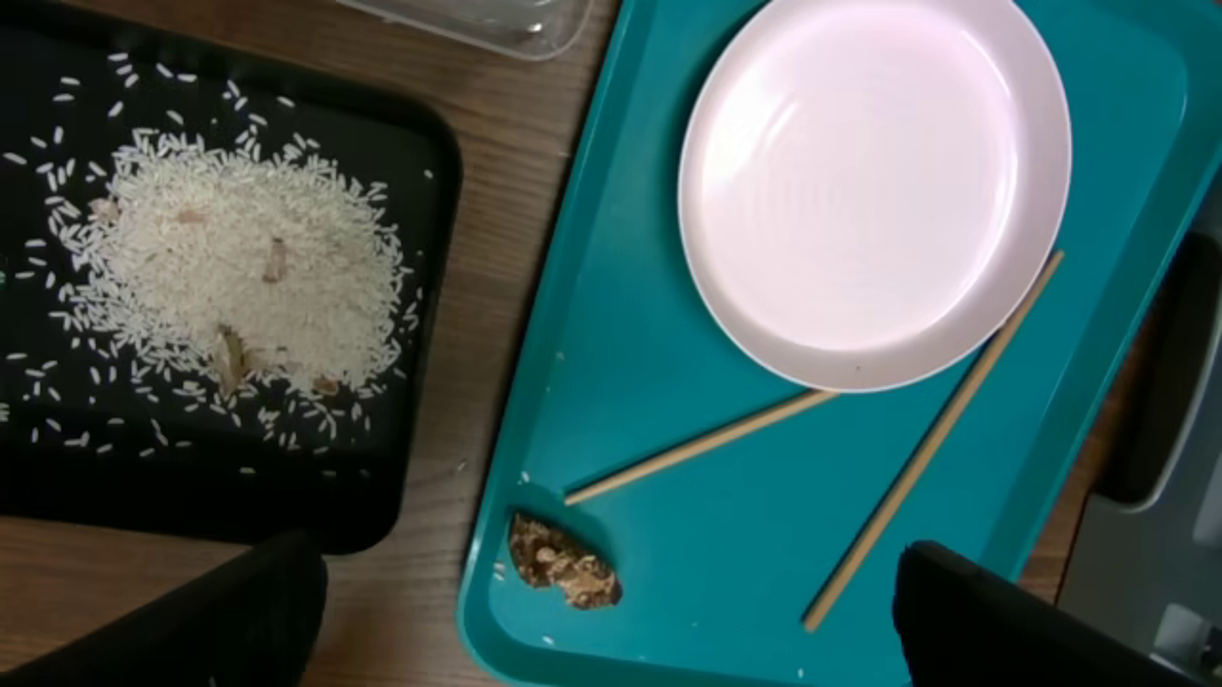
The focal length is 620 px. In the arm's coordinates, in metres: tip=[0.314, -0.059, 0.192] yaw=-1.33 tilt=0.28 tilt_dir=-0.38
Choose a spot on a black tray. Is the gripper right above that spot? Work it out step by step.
Black tray: pixel (180, 493)
Spot straight below the gripper: (540, 326)
Gap right in the picture ≈ -0.162 m
Gap up in the picture ≈ -0.076 m
Picture right, in the arm's axes = (cos(yaw), sin(yaw)) = (cos(-1.33), sin(-1.33)) = (0.238, -0.971)
Picture up, in the arm's axes = (-sin(yaw), cos(yaw)) = (0.971, 0.238)
Move = gap right × picture right + gap up × picture up = -0.162 × (0.238, -0.971) + (-0.076) × (0.971, 0.238) = (-0.112, 0.139) m
Target = tip + move = (0.314, -0.059) + (-0.112, 0.139) = (0.202, 0.080) m
Length of the move = √((-0.112)² + 0.139²) = 0.179 m
Lined up (within 0.02 m)? 0.179 ≥ 0.02, so no
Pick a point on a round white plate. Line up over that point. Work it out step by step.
Round white plate: pixel (875, 170)
Spot straight below the gripper: (540, 326)
Gap right in the picture ≈ 0.156 m
Gap up in the picture ≈ 0.070 m
Picture right, in the arm's axes = (cos(yaw), sin(yaw)) = (cos(-1.33), sin(-1.33)) = (0.238, -0.971)
Picture up, in the arm's axes = (-sin(yaw), cos(yaw)) = (0.971, 0.238)
Move = gap right × picture right + gap up × picture up = 0.156 × (0.238, -0.971) + 0.070 × (0.971, 0.238) = (0.105, -0.135) m
Target = tip + move = (0.314, -0.059) + (0.105, -0.135) = (0.419, -0.194) m
Length of the move = √(0.105² + (-0.135)²) = 0.171 m
Lined up before moving (within 0.02 m)? 0.171 ≥ 0.02, so no
